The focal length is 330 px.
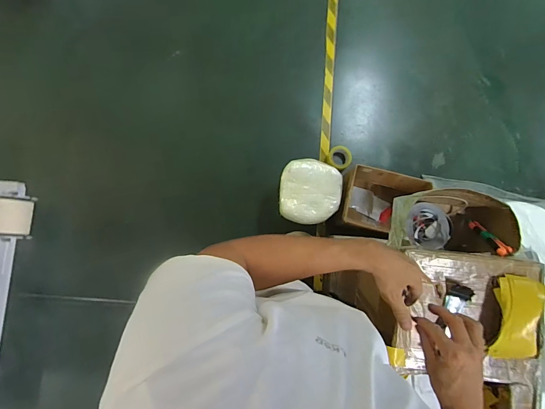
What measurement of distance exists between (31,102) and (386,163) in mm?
1978

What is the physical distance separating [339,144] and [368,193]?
0.278 m

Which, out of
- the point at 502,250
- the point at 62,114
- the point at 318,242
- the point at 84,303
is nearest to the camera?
the point at 318,242

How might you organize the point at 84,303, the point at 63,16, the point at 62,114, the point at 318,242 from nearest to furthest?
1. the point at 318,242
2. the point at 84,303
3. the point at 63,16
4. the point at 62,114

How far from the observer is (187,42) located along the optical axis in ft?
5.421

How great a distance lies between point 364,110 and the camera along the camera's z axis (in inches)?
63.27

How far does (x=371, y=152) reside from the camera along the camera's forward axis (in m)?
1.620

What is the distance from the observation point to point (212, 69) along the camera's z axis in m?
1.671

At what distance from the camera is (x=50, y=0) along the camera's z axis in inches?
66.42

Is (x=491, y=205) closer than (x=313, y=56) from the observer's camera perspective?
Yes

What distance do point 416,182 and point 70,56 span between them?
1909 mm

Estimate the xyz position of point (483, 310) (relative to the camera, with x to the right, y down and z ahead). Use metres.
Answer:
(0.456, 0.228, 0.702)

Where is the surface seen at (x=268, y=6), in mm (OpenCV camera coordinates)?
(-19, -984, 1633)

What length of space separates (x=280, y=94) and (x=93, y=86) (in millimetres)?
1093

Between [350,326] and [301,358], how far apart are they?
132 mm

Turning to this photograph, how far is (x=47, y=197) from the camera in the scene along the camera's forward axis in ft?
5.168

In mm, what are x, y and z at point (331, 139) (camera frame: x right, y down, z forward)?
(292, -321, 1610)

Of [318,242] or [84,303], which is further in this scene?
[84,303]

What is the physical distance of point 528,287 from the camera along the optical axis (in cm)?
67.2

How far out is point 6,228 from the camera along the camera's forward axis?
0.974 m

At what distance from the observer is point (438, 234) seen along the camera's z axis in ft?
2.768

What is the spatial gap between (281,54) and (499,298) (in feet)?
4.605

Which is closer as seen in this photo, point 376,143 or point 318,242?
point 318,242
